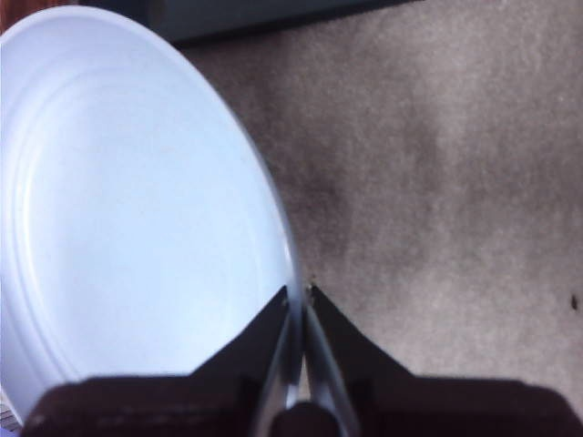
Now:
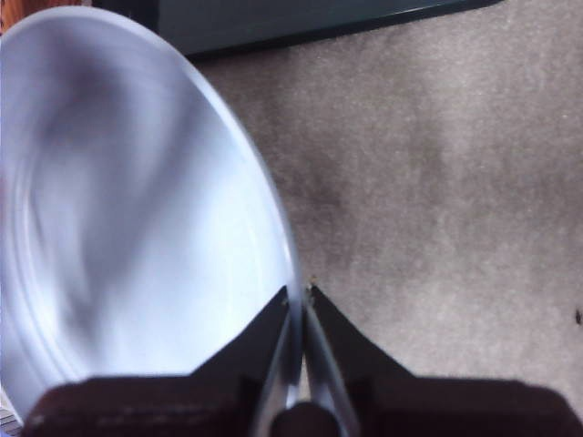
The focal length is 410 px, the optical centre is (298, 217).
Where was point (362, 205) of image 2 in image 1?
[356, 192]
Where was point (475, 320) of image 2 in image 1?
[470, 307]
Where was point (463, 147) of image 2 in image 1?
[458, 131]
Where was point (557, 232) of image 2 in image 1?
[553, 217]
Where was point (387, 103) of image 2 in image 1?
[381, 87]
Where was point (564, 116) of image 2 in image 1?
[560, 98]
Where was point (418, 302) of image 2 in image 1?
[413, 289]
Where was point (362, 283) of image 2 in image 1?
[356, 271]
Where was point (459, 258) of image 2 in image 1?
[454, 244]
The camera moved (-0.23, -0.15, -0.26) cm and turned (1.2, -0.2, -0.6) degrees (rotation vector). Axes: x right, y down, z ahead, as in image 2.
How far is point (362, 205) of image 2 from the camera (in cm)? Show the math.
In image 1: (356, 192)
Lens distortion: small
Without the rotation = (356, 192) rotated by (-1.2, 0.2, 0.6) degrees = (358, 201)
Shift in x = 358 − 362 = -4 px, too small to triangulate
Estimated depth ≈ 19.9 cm
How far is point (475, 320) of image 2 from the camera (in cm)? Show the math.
In image 1: (470, 307)
Lens distortion: small
Without the rotation = (470, 307) rotated by (-1.2, 0.2, 0.6) degrees = (472, 318)
Shift in x = 472 − 475 = -3 px, too small to triangulate
Estimated depth ≈ 17.3 cm
